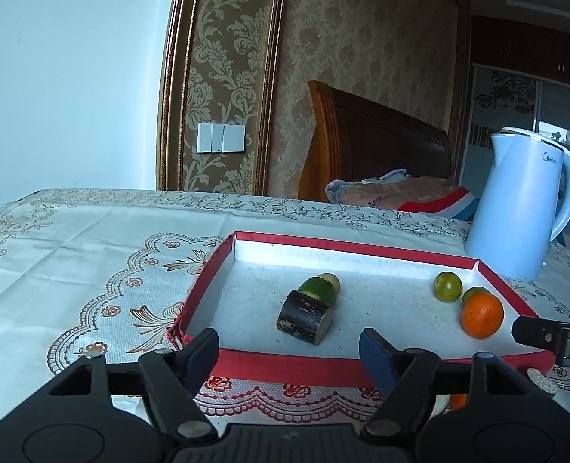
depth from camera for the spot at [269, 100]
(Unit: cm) 105.4 cm
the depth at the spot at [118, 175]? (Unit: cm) 81.6 cm
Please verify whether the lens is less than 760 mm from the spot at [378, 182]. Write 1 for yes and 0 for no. 0
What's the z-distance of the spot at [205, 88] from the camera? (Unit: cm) 87.2 cm
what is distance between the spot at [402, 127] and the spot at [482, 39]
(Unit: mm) 2469 mm
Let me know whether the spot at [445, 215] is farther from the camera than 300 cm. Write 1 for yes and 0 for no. 0
